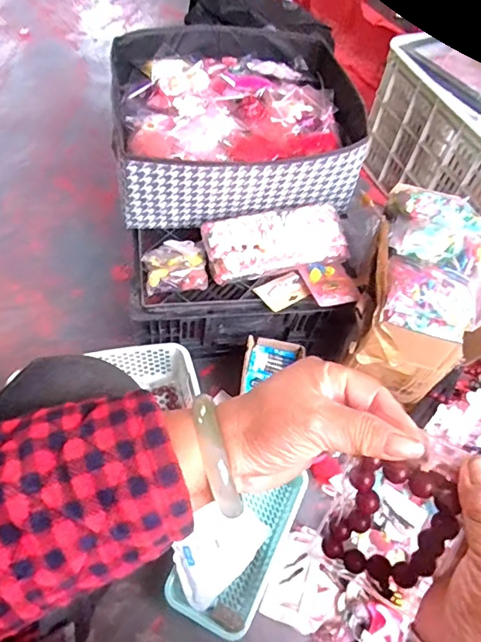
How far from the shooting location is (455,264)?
693 mm

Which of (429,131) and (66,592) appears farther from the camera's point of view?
(429,131)

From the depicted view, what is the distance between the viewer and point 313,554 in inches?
28.58

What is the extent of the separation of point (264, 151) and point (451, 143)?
0.478m

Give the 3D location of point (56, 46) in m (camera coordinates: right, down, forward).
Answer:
(-0.552, -0.824, 1.437)

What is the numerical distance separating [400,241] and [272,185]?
0.716 ft

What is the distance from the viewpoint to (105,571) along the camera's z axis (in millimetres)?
261

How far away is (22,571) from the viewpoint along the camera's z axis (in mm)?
242

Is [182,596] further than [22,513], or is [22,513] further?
[182,596]

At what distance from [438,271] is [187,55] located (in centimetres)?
60.7

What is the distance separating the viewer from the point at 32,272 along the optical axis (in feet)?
3.483

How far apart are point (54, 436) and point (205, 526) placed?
464mm

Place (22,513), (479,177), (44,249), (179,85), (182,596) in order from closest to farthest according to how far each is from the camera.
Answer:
(22,513) → (182,596) → (179,85) → (479,177) → (44,249)

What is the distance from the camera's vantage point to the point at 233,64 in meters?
0.892

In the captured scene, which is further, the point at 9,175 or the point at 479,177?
the point at 9,175

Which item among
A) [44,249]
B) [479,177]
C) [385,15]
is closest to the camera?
[479,177]

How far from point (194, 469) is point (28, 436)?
0.094 m

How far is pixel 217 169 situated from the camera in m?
0.706

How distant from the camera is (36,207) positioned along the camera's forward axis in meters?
1.122

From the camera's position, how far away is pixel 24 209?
111.2cm

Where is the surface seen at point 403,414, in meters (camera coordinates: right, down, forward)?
(0.092, 0.053, 0.270)

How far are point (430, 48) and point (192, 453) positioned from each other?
111.7 cm

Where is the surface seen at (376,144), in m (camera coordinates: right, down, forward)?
(0.346, -0.450, 1.219)
